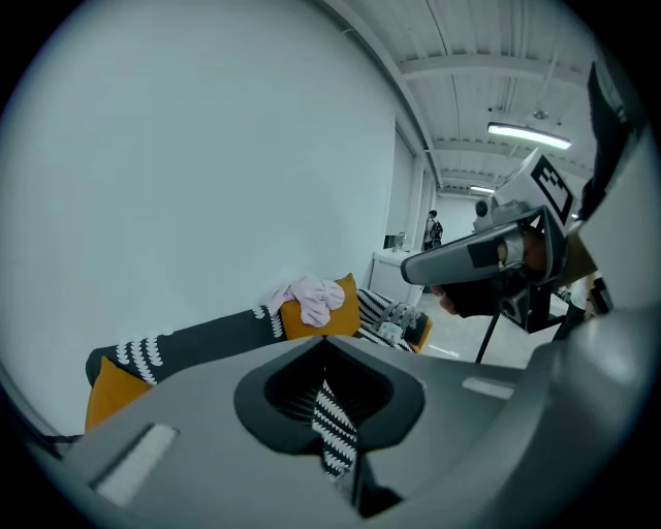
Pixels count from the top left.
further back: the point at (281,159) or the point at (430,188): The point at (430,188)
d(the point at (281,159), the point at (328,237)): 0.49 m
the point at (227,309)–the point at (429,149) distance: 3.80 m
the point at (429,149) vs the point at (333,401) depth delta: 1.84 m
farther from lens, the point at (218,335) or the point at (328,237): The point at (328,237)
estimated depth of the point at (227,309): 0.56 m
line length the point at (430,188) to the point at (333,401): 4.43 m
